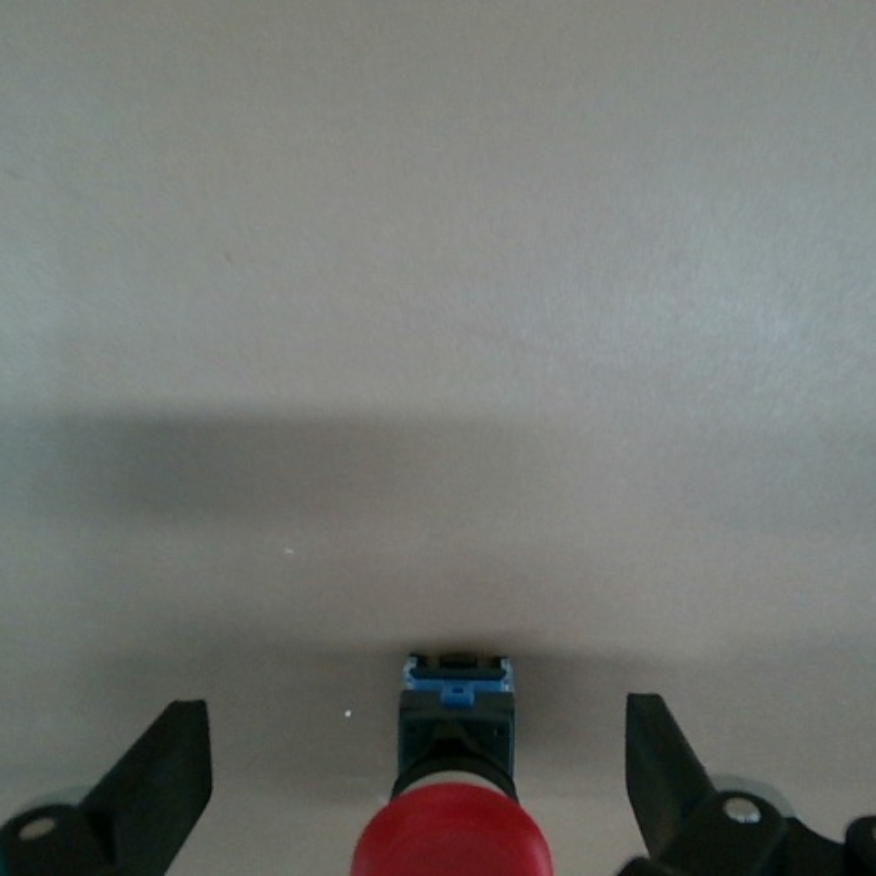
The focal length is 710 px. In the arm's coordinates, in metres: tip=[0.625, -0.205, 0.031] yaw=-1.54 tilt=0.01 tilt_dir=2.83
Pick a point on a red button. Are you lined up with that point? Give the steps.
Red button: pixel (437, 829)
Spot straight below the gripper: (428, 664)
Gap right in the picture ≈ 0.005 m
Gap up in the picture ≈ -0.008 m
Picture right, in the arm's axes = (cos(yaw), sin(yaw)) = (cos(-1.54), sin(-1.54)) = (0.031, -1.000)
Picture up, in the arm's axes = (-sin(yaw), cos(yaw)) = (1.000, 0.031)
Move = gap right · picture right + gap up · picture up = 0.005 · (0.031, -1.000) + (-0.008) · (1.000, 0.031) = (-0.008, -0.005) m
Target = tip + move = (0.625, -0.205) + (-0.008, -0.005) = (0.617, -0.210) m
Distance to move = √((-0.008)² + (-0.005)²) = 0.009 m
Lined up (within 0.02 m)? 0.009 < 0.02, so yes
